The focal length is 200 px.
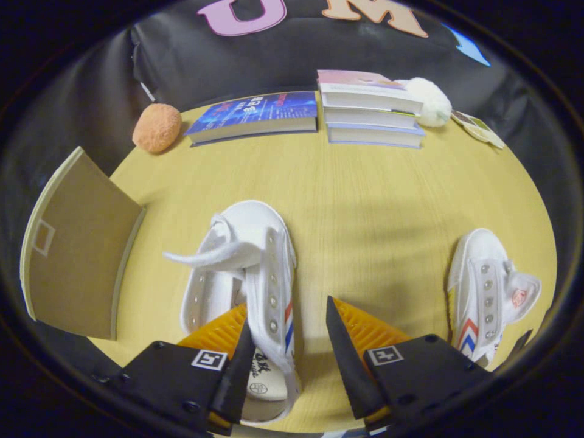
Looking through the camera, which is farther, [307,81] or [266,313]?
[307,81]

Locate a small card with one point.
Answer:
[477,128]

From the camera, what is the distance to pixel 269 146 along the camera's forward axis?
1.047 feet

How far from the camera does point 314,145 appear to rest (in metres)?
0.309

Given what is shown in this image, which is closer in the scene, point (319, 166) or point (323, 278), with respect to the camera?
point (323, 278)

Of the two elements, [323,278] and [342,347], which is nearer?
[342,347]

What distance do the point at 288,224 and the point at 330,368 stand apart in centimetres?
19.3

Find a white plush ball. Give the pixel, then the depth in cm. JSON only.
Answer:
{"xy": [429, 100], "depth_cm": 25.0}

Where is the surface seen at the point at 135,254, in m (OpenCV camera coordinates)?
(-0.249, 0.062, 0.242)

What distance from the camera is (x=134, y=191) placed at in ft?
1.067

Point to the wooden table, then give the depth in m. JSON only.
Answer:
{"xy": [374, 201], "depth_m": 0.239}

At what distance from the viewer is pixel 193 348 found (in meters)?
0.065

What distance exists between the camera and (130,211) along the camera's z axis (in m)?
0.256

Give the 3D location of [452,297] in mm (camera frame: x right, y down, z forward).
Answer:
(168, 92, 142)

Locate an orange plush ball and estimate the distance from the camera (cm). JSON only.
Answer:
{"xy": [157, 127], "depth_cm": 33.8}

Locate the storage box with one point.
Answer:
(76,255)

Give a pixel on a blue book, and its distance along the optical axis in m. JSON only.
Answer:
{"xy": [259, 115], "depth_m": 0.330}

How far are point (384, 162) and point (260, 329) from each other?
0.295 metres

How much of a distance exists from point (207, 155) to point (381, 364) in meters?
0.398

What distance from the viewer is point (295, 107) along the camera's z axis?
33.5cm

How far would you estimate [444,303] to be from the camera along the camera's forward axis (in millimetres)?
156

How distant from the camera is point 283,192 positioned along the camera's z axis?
26.3 cm

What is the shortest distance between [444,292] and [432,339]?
0.492ft
